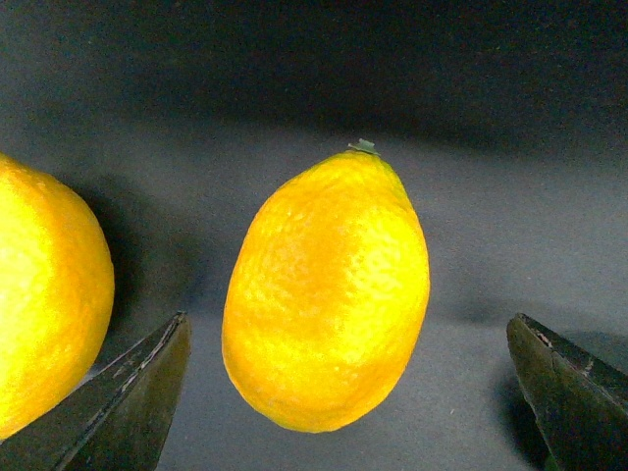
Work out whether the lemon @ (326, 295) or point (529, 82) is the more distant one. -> point (529, 82)
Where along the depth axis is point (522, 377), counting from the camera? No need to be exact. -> 95 mm
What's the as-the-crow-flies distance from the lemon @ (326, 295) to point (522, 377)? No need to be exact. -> 53 mm
